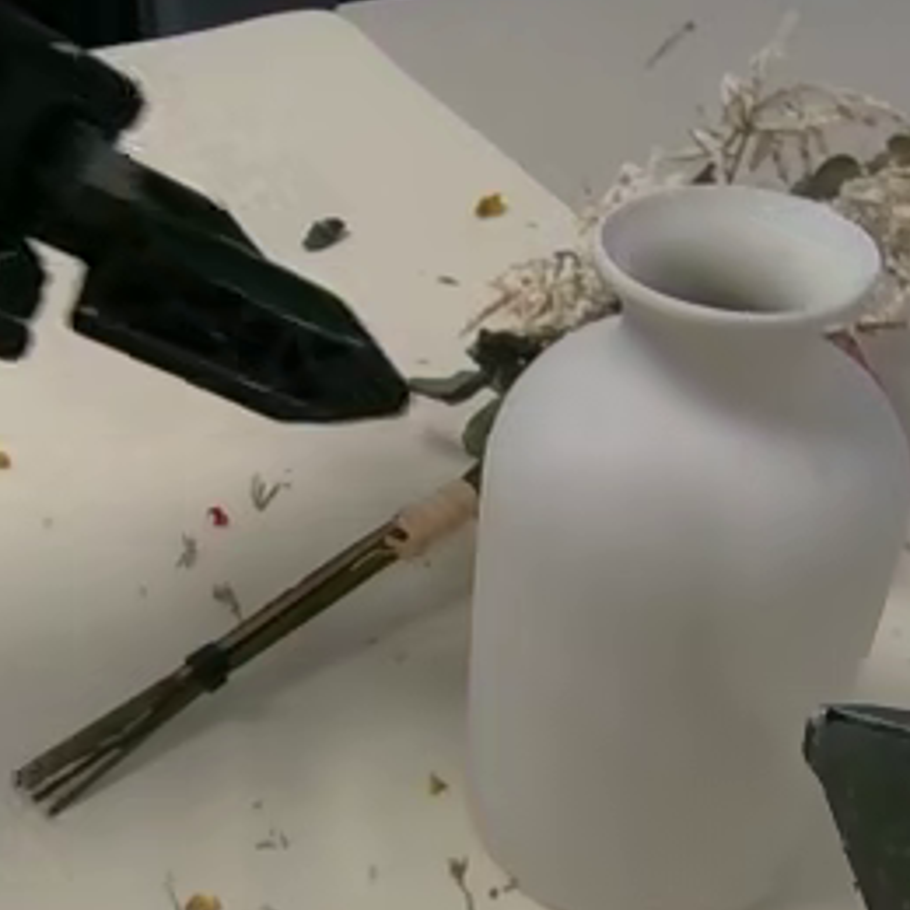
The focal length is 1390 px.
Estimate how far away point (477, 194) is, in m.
0.560
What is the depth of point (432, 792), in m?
0.320
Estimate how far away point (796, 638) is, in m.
0.236
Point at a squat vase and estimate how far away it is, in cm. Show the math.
Pixel: (691, 568)
Opposite edges: (480, 493), (880, 620)
Apparent size = √((880 − 480)² + (620 − 493)²) = 420 px
Actual size ≈ 7.4 cm
Depth = focal length × actual size ÷ apparent size = 1390 × 7.4 ÷ 420 = 24.5 cm
